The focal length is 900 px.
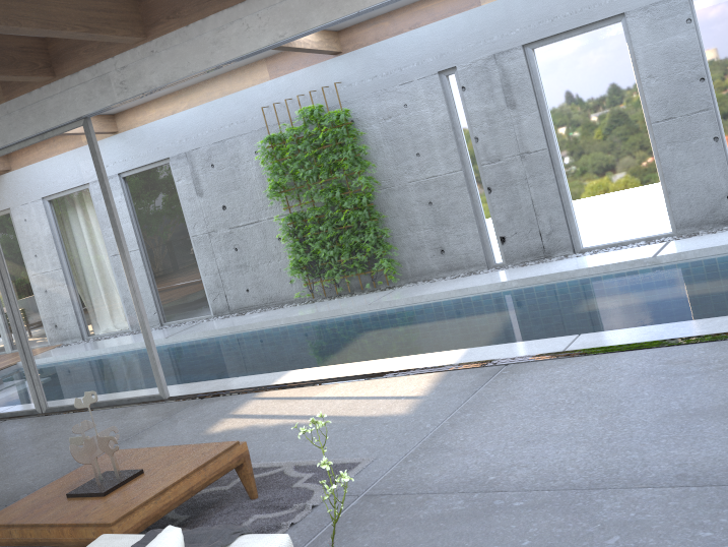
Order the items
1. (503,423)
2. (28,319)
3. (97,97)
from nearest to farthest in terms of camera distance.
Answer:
1. (503,423)
2. (97,97)
3. (28,319)

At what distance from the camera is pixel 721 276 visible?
25.7 ft

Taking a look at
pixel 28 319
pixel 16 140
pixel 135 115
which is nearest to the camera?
pixel 16 140

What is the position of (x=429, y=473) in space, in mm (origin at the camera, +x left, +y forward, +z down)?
(-347, 4812, 1051)

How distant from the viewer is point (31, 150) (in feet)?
28.4

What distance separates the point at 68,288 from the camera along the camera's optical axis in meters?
8.83

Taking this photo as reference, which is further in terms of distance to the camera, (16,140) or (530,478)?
(16,140)

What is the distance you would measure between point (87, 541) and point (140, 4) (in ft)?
15.4

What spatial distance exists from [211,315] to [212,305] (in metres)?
0.19

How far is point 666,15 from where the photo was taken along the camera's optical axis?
943 centimetres

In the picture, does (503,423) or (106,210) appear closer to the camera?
(503,423)

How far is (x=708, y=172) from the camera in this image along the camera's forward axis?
9.61m

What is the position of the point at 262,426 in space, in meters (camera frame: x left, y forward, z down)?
(0.75, 6.64, 1.12)

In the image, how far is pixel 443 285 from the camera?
10825 millimetres

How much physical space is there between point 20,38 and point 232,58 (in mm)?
2125

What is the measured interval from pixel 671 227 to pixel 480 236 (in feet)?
7.36

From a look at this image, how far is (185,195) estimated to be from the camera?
1322 cm

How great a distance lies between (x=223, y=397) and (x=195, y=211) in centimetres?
574

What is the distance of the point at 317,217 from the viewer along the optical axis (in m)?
12.0

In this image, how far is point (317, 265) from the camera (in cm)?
1214

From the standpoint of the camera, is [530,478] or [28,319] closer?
[530,478]

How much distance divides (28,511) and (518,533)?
2583 millimetres

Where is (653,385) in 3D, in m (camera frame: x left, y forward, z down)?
(-1.66, 5.27, 0.64)
